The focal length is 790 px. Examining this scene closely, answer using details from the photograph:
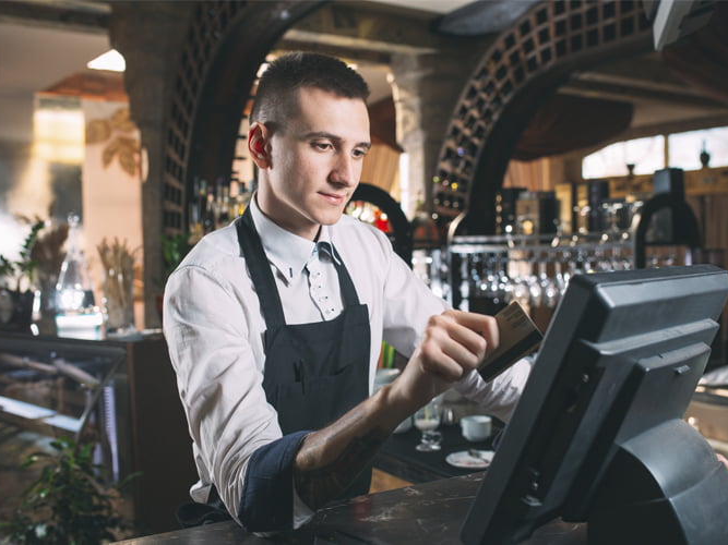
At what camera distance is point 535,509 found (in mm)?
772

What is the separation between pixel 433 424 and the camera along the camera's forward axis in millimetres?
2458

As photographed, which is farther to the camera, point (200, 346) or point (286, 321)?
point (286, 321)

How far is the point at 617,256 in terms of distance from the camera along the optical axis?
3503 millimetres

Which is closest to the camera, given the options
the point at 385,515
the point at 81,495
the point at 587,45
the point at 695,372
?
the point at 695,372

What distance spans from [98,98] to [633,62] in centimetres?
594

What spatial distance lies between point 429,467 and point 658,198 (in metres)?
1.66

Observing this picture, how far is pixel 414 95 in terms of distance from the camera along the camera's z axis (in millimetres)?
7353

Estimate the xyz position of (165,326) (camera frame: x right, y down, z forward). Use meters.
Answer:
(-0.34, 0.09, 1.35)

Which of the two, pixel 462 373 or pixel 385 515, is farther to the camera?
pixel 385 515

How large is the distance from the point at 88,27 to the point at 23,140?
3201 mm

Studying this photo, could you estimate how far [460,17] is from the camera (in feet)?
22.3

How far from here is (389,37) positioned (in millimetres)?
6878

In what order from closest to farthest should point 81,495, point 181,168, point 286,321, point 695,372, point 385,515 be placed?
point 695,372 < point 385,515 < point 286,321 < point 81,495 < point 181,168

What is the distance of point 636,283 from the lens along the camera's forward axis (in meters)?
0.73

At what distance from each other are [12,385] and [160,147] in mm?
2856

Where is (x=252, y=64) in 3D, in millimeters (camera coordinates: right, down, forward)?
(-765, -1429, 5462)

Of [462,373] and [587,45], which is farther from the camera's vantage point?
[587,45]

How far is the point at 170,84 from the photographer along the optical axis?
613cm

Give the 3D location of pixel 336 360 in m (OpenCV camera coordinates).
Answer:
(-0.05, 0.17, 1.53)

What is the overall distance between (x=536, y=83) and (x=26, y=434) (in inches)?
158

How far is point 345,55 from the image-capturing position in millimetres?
7509

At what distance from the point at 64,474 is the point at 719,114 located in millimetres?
10092
